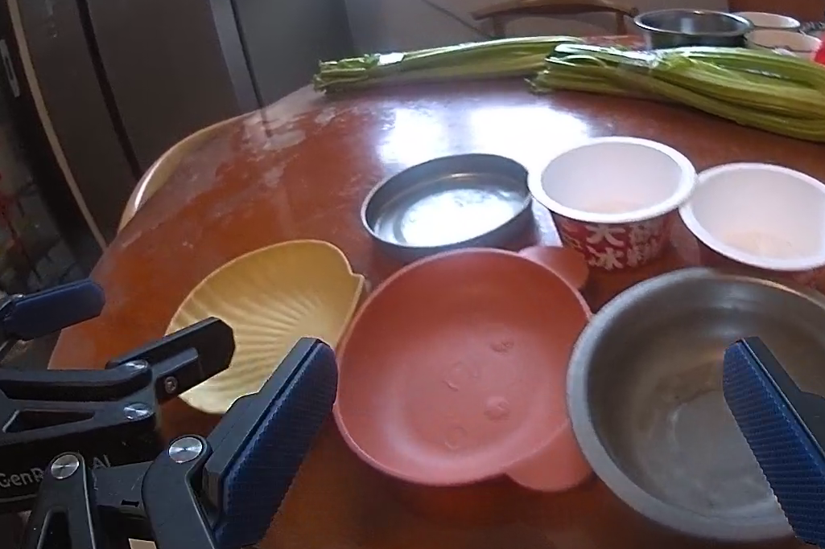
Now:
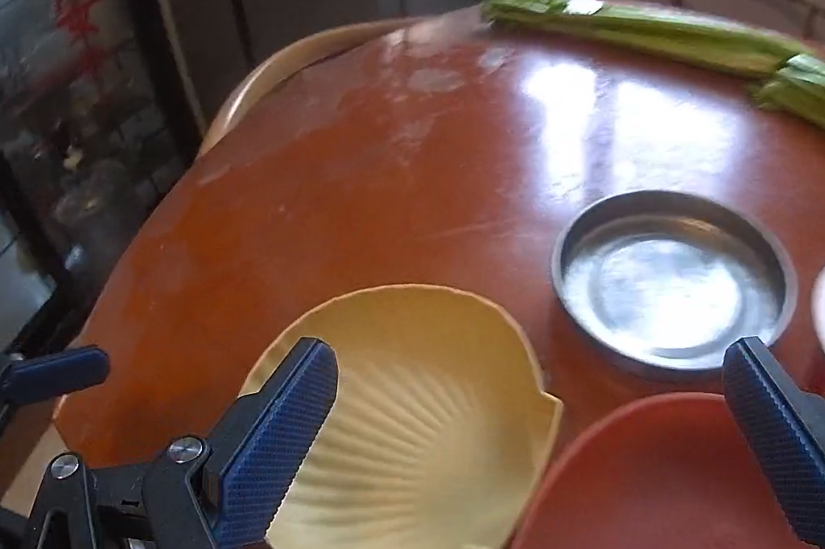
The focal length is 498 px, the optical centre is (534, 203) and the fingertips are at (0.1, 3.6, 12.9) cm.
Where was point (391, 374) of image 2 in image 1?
[262, 303]
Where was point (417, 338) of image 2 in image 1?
[275, 276]
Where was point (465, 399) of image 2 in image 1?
[310, 302]
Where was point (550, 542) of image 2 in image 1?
[364, 359]
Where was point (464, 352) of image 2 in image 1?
[307, 275]
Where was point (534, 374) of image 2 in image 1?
[348, 268]
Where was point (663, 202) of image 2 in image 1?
[446, 164]
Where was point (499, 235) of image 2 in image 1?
[340, 217]
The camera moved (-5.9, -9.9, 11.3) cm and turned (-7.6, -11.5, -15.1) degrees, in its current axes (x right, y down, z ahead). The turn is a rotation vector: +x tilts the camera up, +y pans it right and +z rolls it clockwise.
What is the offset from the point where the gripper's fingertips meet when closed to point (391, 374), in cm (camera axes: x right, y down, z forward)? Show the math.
In image 1: (262, 303)
Lens distortion: significant, but it mostly cancels in the depth
Without the rotation = (262, 303) rotated by (7.6, 11.5, 15.1) degrees = (375, 176)
Shift in y = 176 - 374 = -198 px
Pixels from centre = 176 - 203 = -27 px
Depth = (focal length * move down - pixels from centre * move ahead) / shift = (498 * (-9.9) - (-27) * 11.3) / (-198) = (-4930.2 - (-305.1)) / (-198) = -4625.1 / (-198) = 23.4 cm
Right of the camera: about -7.2 cm
Down from the camera: about 8.7 cm
Offset = (right, down, depth) - fingertips = (-7.2, 8.7, 23.4) - (0.1, 3.6, 12.9) = (-7.3, 5.1, 10.5) cm
Between the fingers? no
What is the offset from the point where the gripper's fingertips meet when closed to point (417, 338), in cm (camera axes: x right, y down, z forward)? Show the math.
In image 1: (275, 276)
Lens distortion: significant, but it mostly cancels in the depth
Without the rotation = (275, 276) rotated by (7.6, 11.5, 15.1) degrees = (390, 155)
Shift in y = 155 - 338 = -183 px
Pixels from centre = 155 - 203 = -48 px
Depth = (focal length * move down - pixels from centre * move ahead) / shift = (498 * (-9.9) - (-48) * 11.3) / (-183) = (-4930.2 - (-542.4)) / (-183) = -4387.8 / (-183) = 24.0 cm
Right of the camera: about -5.9 cm
Down from the camera: about 6.9 cm
Offset = (right, down, depth) - fingertips = (-5.9, 6.9, 24.0) - (0.1, 3.6, 12.9) = (-6.0, 3.3, 11.1) cm
Between the fingers? no
